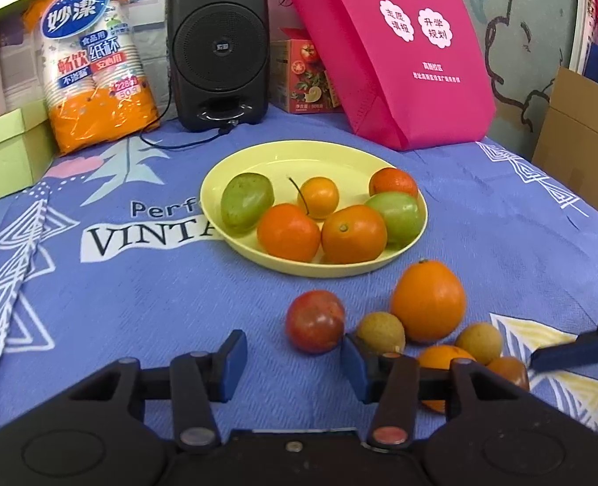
Tell me how far it is between the black speaker at (219, 49) and the pink bag at (404, 54). Answer in a sentence. I get 23.7 centimetres.
Let me know the depth of the black speaker at (219, 49). Answer in a sentence. It's roughly 34.1 centimetres from the lens.
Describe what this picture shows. A robot gripper reaches toward assorted fruit on a cloth-covered table, with more fruit on a plate and a bag, a speaker and some packages behind it.
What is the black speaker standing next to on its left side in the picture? The speaker is next to an orange and white plastic package with Chinese writing on it.
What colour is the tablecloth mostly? Mostly blue
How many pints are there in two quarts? There are four pints in two quarts.
